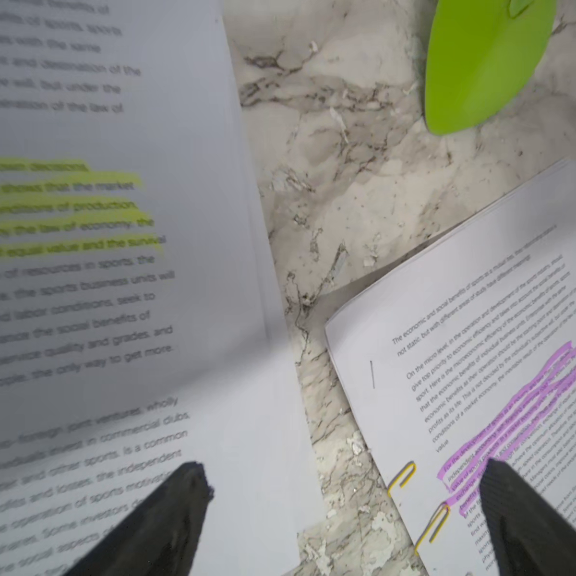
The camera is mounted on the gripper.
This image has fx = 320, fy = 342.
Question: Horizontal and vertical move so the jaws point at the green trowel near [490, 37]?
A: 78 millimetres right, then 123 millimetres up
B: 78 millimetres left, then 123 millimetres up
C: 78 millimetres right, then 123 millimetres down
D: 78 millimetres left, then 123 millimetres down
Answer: A

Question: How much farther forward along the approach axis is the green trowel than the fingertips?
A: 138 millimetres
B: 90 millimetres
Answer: A

